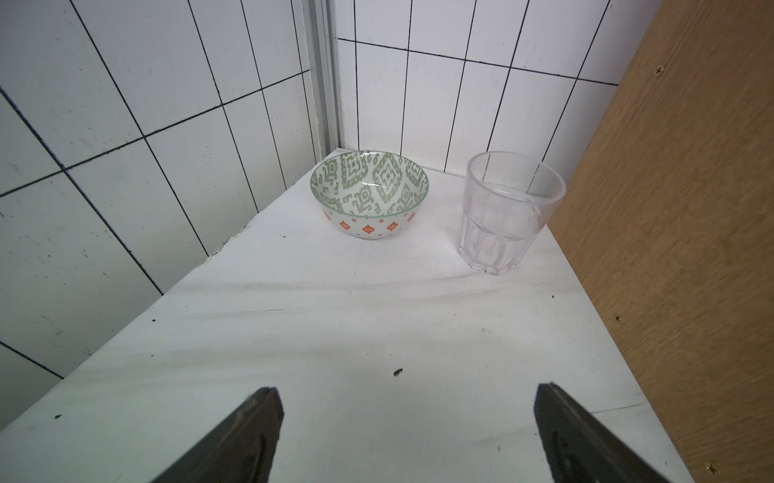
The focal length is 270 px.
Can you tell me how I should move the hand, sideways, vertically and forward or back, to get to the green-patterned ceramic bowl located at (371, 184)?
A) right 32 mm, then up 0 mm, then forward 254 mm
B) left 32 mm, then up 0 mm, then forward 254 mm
B)
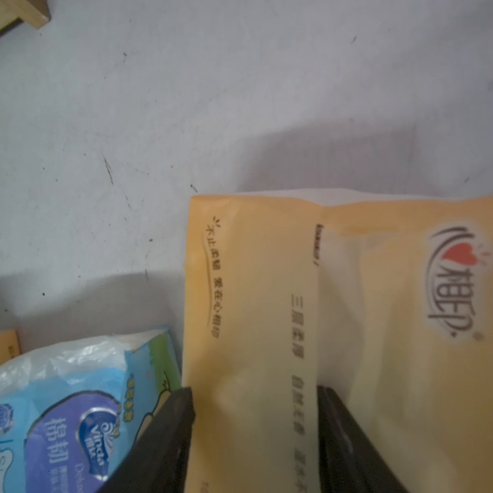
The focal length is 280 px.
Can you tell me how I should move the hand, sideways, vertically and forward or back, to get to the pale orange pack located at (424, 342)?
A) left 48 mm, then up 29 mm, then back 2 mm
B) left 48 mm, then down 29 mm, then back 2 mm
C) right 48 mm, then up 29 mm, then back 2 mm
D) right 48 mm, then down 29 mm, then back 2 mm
C)
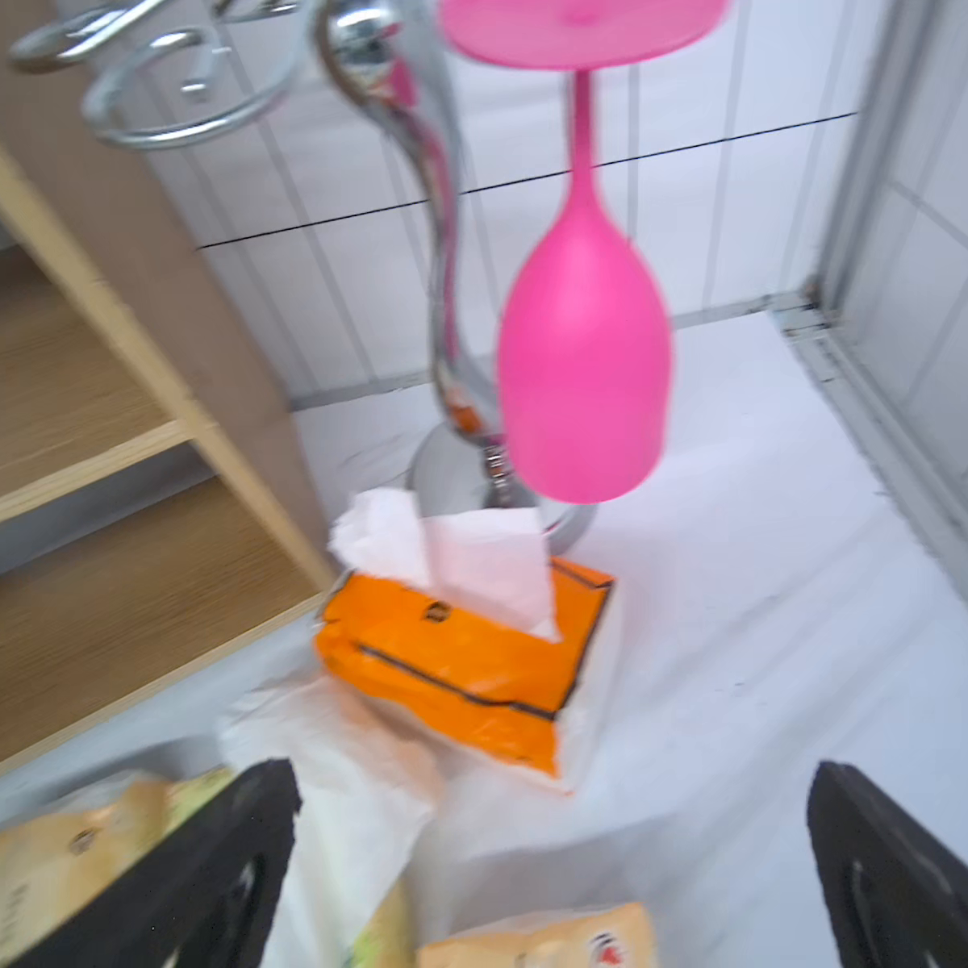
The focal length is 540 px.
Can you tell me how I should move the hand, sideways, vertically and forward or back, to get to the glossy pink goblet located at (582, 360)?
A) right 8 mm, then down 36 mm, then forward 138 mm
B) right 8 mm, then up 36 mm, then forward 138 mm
B)
